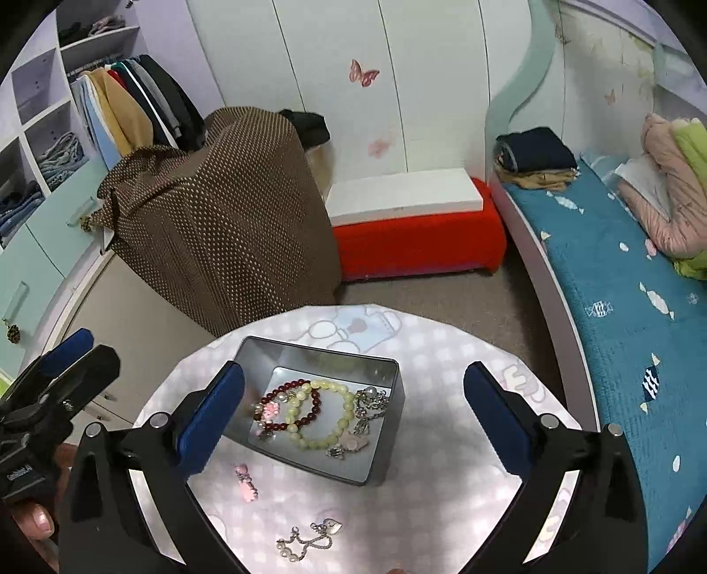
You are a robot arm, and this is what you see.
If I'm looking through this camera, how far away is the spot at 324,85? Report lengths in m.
0.890 m
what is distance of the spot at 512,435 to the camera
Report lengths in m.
0.065 m
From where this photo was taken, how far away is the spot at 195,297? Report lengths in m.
0.803 m
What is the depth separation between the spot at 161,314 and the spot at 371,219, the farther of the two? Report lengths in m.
0.250 m
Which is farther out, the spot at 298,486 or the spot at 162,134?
the spot at 162,134
